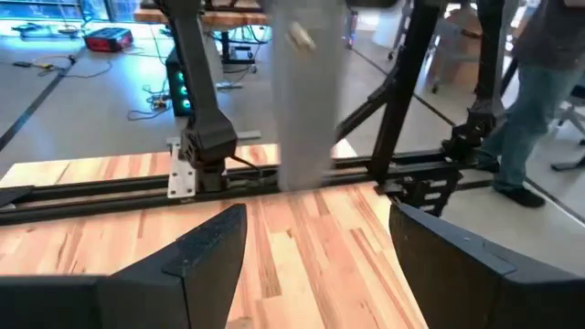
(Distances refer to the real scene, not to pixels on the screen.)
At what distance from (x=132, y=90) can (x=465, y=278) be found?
3631mm

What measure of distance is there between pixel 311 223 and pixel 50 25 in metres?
5.47

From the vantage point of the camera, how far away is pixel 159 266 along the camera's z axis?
0.06m

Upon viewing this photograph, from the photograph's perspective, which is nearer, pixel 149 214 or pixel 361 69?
pixel 149 214

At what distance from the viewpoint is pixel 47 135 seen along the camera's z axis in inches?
92.75

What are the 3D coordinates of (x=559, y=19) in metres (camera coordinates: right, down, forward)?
(1.290, -0.718, 1.430)

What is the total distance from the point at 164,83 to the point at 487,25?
3.34 metres

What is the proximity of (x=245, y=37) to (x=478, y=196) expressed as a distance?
3.46m

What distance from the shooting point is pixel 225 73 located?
359.7cm

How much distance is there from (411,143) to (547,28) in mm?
1309

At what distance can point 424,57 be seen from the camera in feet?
1.67

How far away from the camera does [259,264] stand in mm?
487

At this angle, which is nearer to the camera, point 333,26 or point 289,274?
point 333,26

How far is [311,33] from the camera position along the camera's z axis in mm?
110

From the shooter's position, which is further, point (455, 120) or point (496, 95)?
point (455, 120)

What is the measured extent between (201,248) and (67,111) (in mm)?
3346

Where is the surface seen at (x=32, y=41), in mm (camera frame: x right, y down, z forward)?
(-3606, -1729, 4037)

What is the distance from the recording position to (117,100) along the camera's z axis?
290.5cm

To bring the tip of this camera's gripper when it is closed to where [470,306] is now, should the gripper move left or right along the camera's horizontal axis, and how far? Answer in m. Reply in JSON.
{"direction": "right", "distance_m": 0.030}

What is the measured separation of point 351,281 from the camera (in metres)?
0.47

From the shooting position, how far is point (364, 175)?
681 millimetres

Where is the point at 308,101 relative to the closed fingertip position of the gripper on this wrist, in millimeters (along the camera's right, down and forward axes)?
(-4, -46, 15)

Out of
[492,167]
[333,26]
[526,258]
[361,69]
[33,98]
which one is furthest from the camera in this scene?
[361,69]

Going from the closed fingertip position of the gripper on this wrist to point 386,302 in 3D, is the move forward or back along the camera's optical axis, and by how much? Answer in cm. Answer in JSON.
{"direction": "forward", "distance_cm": 34.1}

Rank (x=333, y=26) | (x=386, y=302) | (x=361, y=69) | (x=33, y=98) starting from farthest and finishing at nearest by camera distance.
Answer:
1. (x=361, y=69)
2. (x=33, y=98)
3. (x=386, y=302)
4. (x=333, y=26)

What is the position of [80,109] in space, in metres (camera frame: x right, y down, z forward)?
(-1.991, -0.541, 2.731)

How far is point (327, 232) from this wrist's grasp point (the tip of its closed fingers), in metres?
0.46
